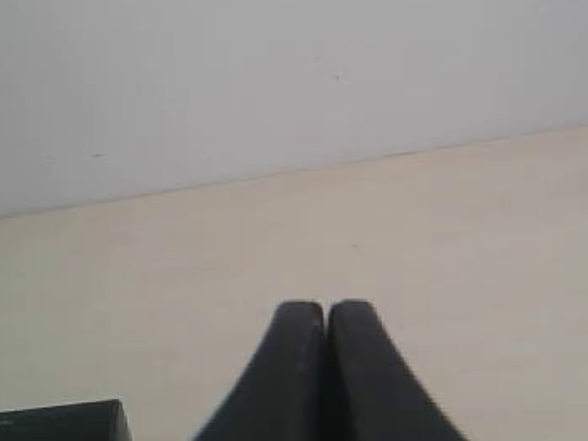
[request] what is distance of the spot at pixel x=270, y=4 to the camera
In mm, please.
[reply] 633mm.
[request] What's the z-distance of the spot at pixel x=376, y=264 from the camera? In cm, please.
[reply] 57.2cm.
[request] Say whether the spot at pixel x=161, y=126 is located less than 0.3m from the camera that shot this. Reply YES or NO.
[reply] NO.
